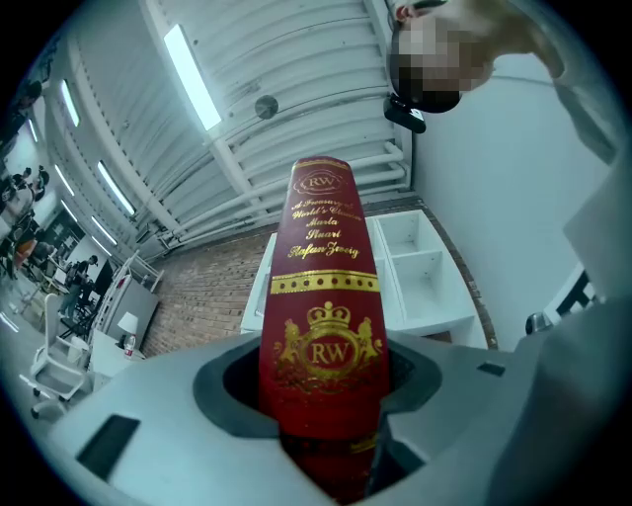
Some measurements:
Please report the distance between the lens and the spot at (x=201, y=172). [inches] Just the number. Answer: 63.3
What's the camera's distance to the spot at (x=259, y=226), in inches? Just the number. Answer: 73.8
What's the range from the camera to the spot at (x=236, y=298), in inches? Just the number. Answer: 46.3
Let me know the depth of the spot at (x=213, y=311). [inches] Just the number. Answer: 45.4
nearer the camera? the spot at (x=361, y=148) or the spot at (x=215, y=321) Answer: spot at (x=215, y=321)
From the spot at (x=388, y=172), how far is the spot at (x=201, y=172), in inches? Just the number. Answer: 90.7
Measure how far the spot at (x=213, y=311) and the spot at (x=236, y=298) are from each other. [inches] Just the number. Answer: 11.1
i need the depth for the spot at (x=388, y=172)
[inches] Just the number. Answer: 46.2
